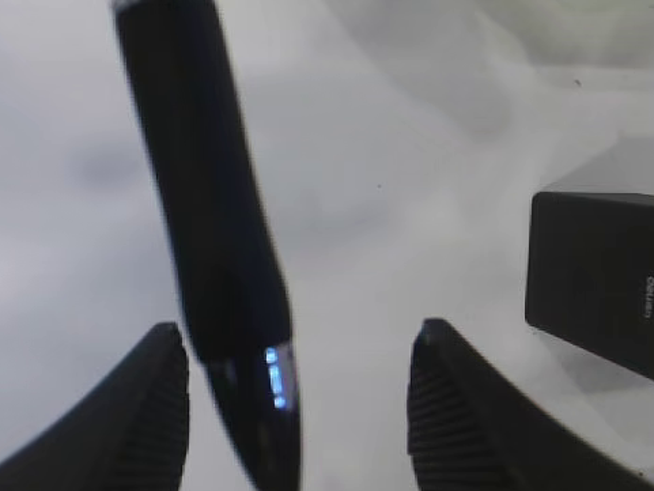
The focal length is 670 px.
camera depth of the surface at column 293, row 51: 32.1 cm
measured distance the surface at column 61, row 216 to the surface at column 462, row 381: 24.9 cm
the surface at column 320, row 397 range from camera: 35.0 cm
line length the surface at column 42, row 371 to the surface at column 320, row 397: 13.5 cm
